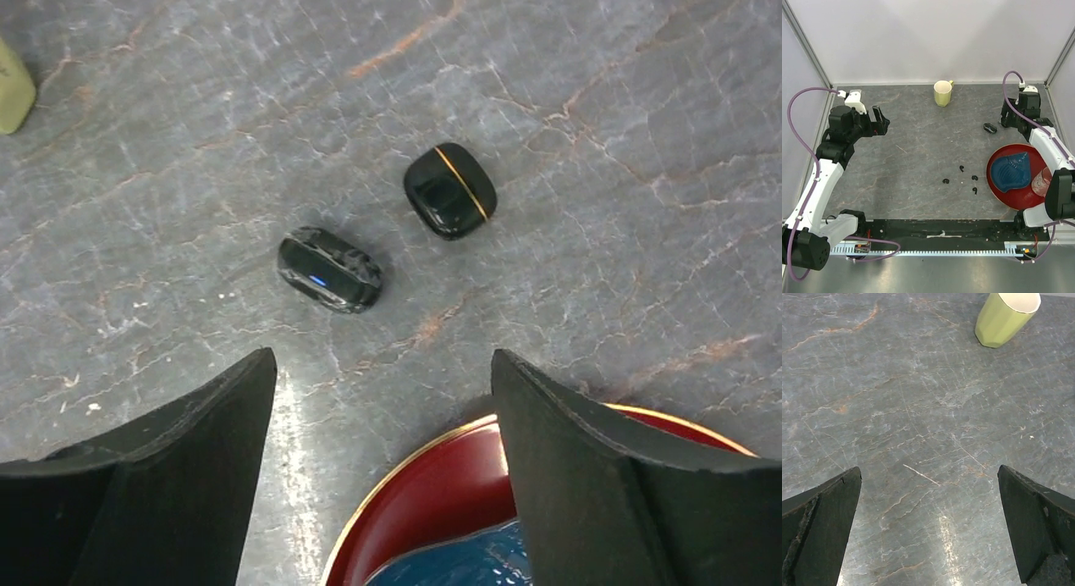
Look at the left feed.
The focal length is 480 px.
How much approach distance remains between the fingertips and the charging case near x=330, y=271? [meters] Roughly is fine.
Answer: 0.11 m.
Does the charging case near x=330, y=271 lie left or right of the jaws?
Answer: Left.
